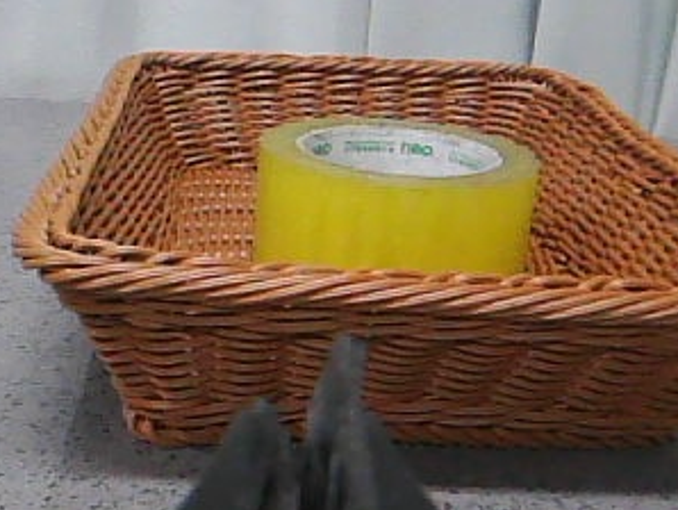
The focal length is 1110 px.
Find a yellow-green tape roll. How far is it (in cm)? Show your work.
Position in the image: (356, 194)
Edge pixels: (257, 187), (534, 202)
Size in the image = sqrt((534 - 257)^2 + (202 - 187)^2) = 277 px
Physical size: about 10.5 cm
Distance from the camera = focal length * physical size / size in the image = 1110 * 10.5 / 277 = 42.1 cm
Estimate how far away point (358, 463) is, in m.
0.10
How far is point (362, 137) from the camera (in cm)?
47.7
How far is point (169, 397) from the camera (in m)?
0.32
